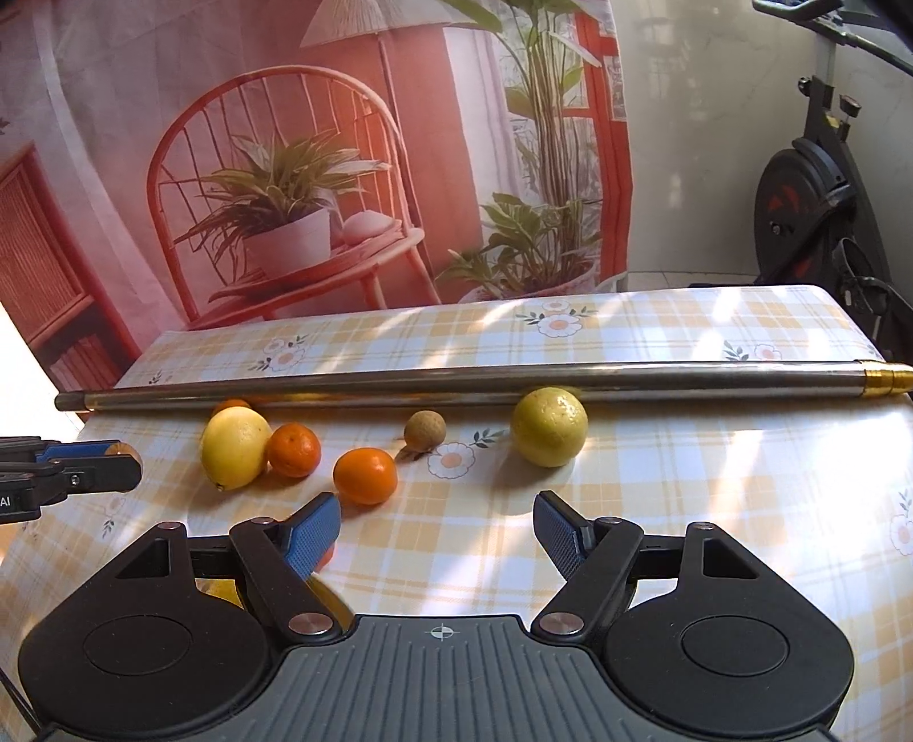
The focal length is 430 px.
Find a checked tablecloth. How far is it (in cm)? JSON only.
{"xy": [714, 501], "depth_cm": 20.5}
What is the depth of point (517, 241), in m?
0.78
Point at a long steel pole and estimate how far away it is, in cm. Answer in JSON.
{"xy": [468, 383], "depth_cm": 29.1}
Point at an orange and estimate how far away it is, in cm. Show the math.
Position in the image: (364, 475)
Edges: (333, 480), (397, 474)
Span in the image = sqrt((397 - 333)^2 + (480 - 474)^2) = 64 px
Real span ≈ 4.0 cm
Depth = focal length * real span / span in the image = 430 * 4.0 / 64 = 26.9 cm
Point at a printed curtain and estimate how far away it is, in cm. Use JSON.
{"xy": [285, 142], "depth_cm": 51.2}
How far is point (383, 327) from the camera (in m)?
0.42
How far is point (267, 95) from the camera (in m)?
0.46
